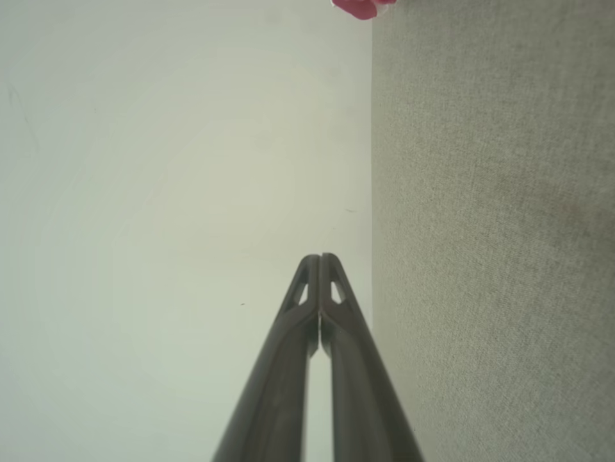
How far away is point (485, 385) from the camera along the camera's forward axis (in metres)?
0.149

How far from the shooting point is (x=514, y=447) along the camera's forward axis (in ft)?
0.425

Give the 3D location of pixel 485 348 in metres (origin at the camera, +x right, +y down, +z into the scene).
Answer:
(0.086, 0.057, 0.146)

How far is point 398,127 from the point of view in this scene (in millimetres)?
238

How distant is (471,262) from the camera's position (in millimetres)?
153

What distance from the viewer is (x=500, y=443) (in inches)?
5.45

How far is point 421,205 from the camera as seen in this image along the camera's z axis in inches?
8.00

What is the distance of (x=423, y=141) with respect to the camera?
0.195 m

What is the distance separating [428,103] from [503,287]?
116 millimetres

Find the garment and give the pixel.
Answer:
[362, 6]

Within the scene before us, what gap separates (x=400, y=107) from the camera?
23.1cm

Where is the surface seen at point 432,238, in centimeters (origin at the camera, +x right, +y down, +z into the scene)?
(7.8, 0.5, 19.2)
